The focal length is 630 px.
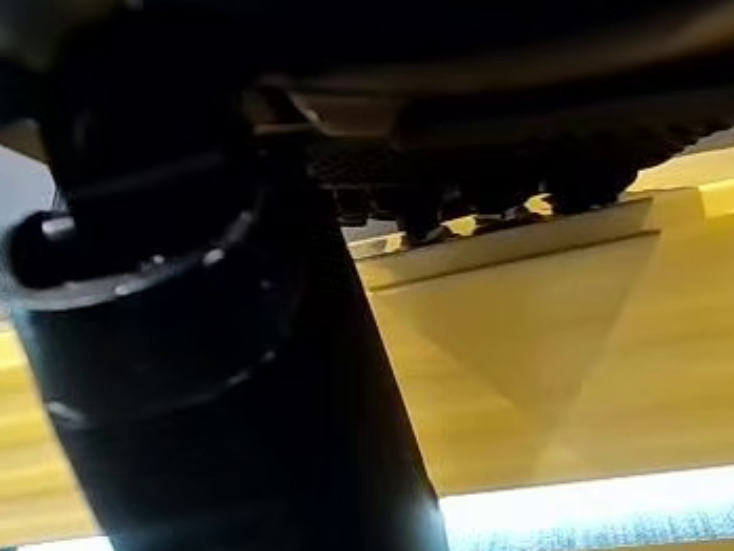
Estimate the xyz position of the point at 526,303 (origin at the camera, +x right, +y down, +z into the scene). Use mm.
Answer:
(30, 5, 115)

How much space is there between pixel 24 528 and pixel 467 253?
5.20 inches

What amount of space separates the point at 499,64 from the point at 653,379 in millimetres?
77

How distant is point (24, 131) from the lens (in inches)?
2.50

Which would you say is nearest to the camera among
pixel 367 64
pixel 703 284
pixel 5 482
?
pixel 367 64

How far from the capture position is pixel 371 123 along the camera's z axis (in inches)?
2.56

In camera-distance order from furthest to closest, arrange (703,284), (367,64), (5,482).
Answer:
(5,482) > (703,284) > (367,64)

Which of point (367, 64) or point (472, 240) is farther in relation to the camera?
point (472, 240)

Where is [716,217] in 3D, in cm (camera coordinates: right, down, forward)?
(6.0, -1.0, 10.4)

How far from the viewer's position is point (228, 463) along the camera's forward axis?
0.209 feet

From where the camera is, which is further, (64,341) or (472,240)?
(472,240)

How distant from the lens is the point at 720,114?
60mm

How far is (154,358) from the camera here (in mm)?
61

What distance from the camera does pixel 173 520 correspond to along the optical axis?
0.07 metres

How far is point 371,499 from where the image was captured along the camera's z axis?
0.07 m

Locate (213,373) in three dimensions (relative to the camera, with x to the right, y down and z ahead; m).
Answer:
(-0.014, 0.009, 0.062)

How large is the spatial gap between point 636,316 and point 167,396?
0.08 m

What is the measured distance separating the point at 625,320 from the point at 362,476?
64mm

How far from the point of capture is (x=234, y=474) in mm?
64

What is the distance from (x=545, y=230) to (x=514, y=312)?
16 mm

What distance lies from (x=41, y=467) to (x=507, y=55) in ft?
0.49

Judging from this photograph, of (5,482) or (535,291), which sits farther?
(5,482)

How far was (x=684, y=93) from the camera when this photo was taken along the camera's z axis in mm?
59
